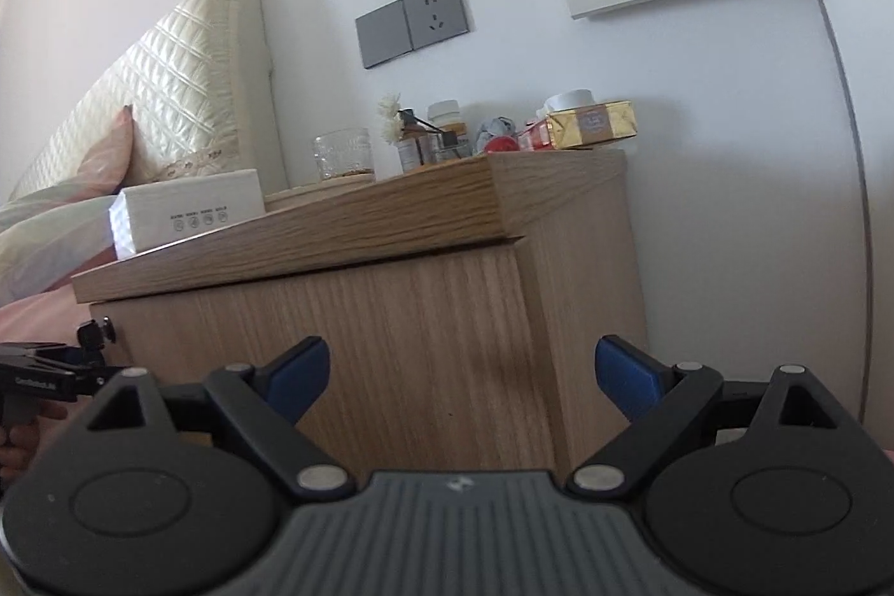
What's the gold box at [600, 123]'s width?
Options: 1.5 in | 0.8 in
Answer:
0.8 in
